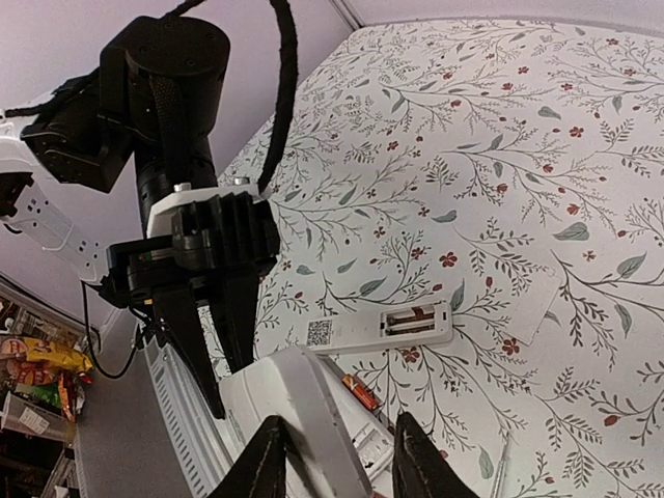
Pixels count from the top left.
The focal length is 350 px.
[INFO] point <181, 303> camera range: 17.0 centimeters
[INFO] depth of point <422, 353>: 29.3 centimeters
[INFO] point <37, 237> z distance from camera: 36.1 centimeters
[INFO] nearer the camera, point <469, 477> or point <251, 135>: point <469, 477>
